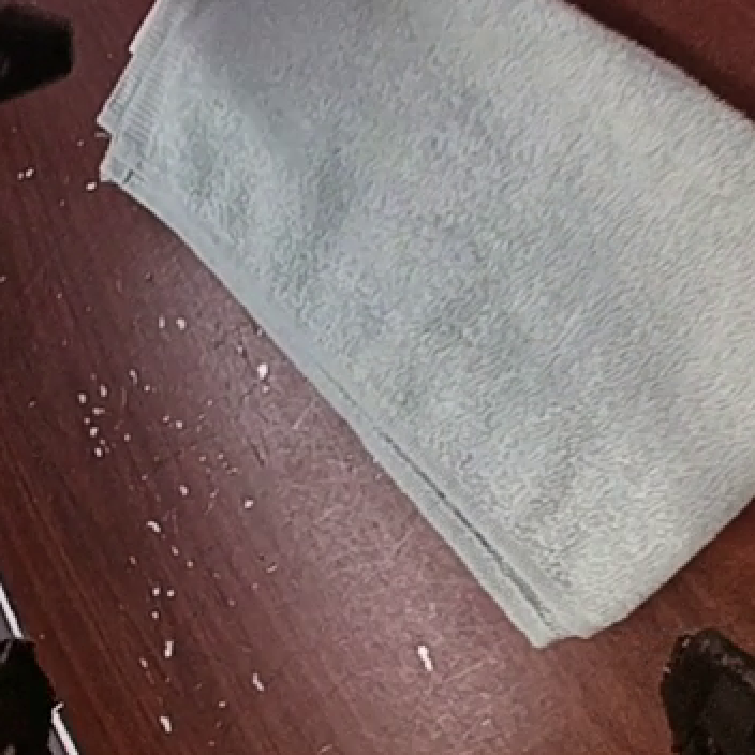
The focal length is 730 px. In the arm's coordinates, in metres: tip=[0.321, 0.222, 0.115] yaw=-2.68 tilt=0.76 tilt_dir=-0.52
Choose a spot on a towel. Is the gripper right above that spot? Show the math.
Towel: at (580, 303)
Going straight down, the gripper lands at: (532, 576)
Offset right in the picture ≈ 0.017 m
Offset up in the picture ≈ 0.068 m
Picture right, in the arm's axes = (cos(yaw), sin(yaw)) = (cos(-2.68), sin(-2.68)) = (-0.895, -0.445)
Picture up, in the arm's axes = (-sin(yaw), cos(yaw)) = (0.445, -0.895)
Move = offset right · picture right + offset up · picture up = 0.017 · (-0.895, -0.445) + 0.068 · (0.445, -0.895) = (0.015, -0.068) m
New position = tip + move = (0.321, 0.222) + (0.015, -0.068) = (0.336, 0.154) m
Length of the move = √(0.015² + (-0.068)²) = 0.070 m
Lined up (within 0.02 m)? 0.070 ≥ 0.02, so no
